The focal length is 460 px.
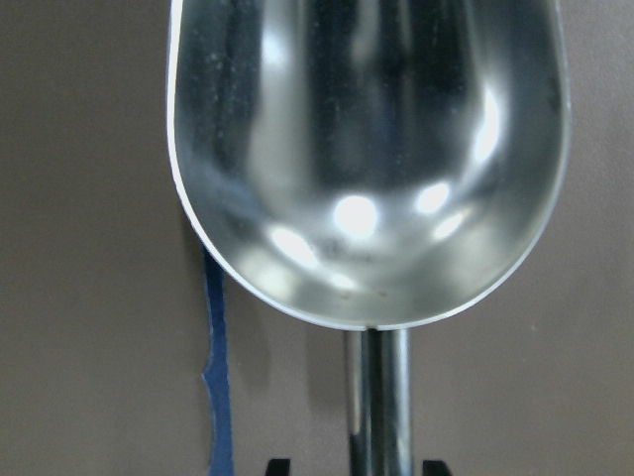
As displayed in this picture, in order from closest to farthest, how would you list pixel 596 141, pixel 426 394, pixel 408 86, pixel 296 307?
1. pixel 296 307
2. pixel 408 86
3. pixel 596 141
4. pixel 426 394

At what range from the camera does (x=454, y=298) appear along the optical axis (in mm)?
131

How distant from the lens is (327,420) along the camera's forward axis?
181 mm

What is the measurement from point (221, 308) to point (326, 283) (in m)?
0.053

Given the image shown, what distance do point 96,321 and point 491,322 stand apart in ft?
0.478

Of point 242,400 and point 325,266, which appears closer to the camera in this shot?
point 325,266

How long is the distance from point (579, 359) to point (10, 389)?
218mm

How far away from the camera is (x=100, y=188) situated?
0.487ft

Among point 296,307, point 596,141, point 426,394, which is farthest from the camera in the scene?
point 426,394

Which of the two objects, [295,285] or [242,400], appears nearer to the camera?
[295,285]

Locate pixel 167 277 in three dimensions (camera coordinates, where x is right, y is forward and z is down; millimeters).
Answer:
(-52, 159, 14)

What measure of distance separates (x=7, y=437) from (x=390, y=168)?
17.0 cm

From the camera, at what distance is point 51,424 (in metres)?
0.170

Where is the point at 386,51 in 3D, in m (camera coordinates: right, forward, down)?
(0.021, 0.139, -0.056)

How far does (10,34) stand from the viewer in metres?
0.134

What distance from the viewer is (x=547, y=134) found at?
0.466ft

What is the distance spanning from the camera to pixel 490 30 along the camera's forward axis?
0.135 meters

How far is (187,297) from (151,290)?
0.013 metres

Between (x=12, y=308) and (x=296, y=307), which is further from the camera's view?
(x=12, y=308)

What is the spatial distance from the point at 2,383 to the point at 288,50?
6.01 inches

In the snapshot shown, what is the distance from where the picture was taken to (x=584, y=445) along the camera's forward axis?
0.651 ft

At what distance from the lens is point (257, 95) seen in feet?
0.448

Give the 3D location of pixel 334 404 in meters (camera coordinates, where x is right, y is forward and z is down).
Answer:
(0.006, 0.179, 0.066)
